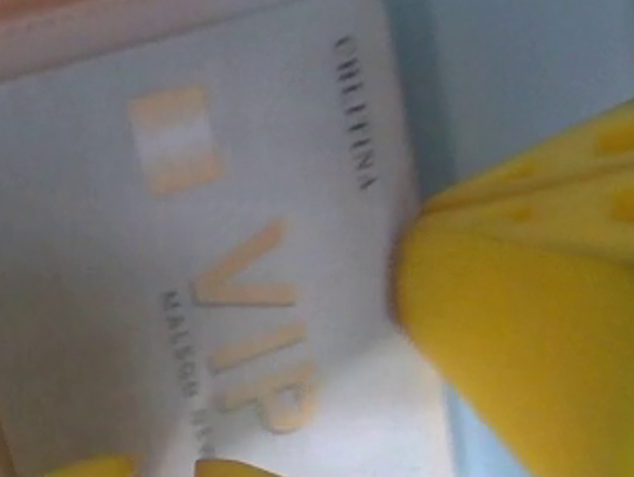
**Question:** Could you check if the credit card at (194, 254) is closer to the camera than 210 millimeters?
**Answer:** yep

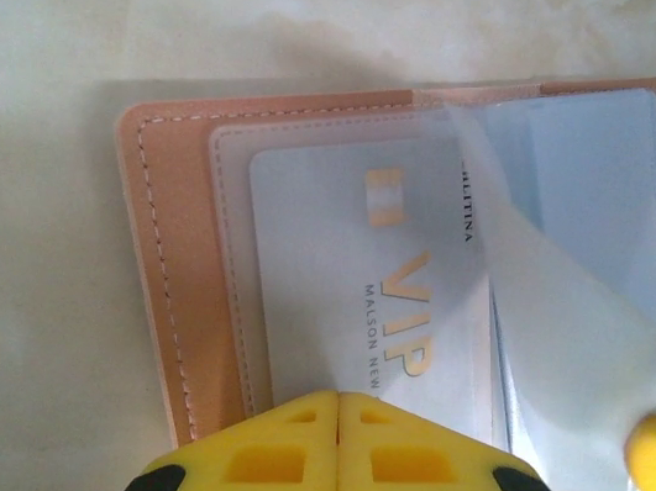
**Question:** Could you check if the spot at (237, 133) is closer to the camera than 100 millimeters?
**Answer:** yep

